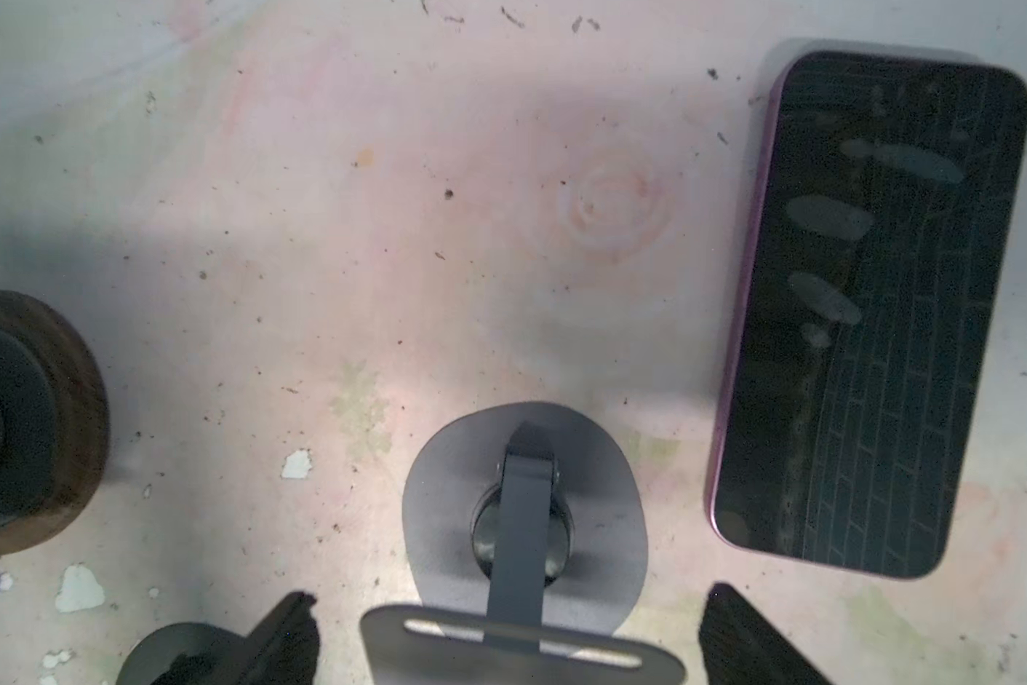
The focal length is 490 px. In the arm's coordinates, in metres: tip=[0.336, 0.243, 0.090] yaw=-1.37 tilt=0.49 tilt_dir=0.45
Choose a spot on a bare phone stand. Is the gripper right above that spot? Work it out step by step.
Bare phone stand: pixel (518, 677)
Where the gripper would land: (496, 612)
Gap right in the image ~ 0.004 m
Gap up in the image ~ -0.010 m
Image right, in the arm's axes = (cos(yaw), sin(yaw)) = (cos(-1.37), sin(-1.37)) = (0.199, -0.980)
Image up, in the arm's axes = (-sin(yaw), cos(yaw)) = (0.980, 0.199)
Move = gap right * image right + gap up * image up = 0.004 * (0.199, -0.980) + (-0.010) * (0.980, 0.199) = (-0.009, -0.006) m
New position = tip + move = (0.336, 0.243) + (-0.009, -0.006) = (0.327, 0.237) m
Length of the move = sqrt((-0.009)**2 + (-0.006)**2) = 0.011 m
Lined up (within 0.02 m)? 0.011 < 0.02, so yes
